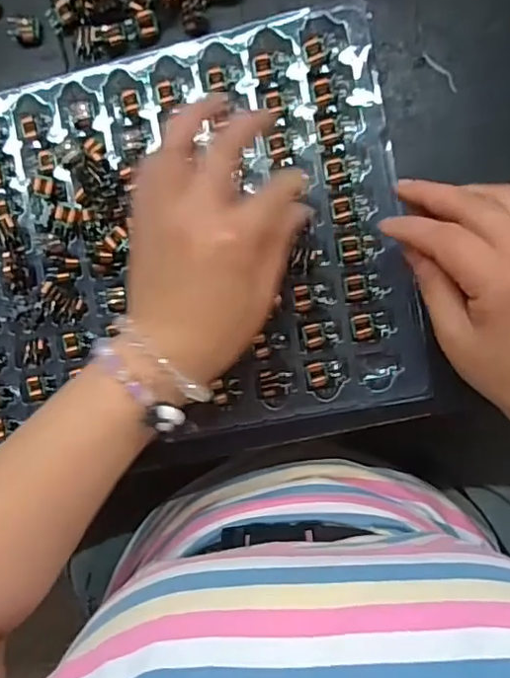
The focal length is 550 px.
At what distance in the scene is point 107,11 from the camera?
373 millimetres

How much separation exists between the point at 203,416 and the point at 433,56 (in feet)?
0.856

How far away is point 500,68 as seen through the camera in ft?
1.186

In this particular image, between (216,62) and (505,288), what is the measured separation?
22.6 centimetres

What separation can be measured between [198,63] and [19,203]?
143 mm

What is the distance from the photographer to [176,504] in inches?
15.40

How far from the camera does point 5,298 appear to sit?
0.362 m

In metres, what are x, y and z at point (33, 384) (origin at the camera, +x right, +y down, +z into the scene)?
(-0.150, 0.032, 0.361)

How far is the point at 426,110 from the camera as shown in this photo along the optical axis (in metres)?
0.364

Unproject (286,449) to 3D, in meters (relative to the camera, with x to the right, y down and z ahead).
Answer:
(0.026, 0.101, 0.486)

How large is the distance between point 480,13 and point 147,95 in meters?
0.204

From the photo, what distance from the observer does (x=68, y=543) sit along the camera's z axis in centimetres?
28.4

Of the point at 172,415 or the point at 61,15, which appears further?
the point at 61,15

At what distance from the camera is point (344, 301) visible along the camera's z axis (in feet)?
1.132

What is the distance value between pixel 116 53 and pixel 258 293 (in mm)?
206

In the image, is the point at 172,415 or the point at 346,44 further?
the point at 346,44

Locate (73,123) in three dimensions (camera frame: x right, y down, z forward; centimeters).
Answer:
(-11.8, -13.5, 36.8)

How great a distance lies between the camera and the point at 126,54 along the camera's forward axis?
0.376 metres

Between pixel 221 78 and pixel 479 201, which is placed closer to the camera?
pixel 479 201

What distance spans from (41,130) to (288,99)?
15.9 centimetres

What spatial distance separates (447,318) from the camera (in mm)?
291
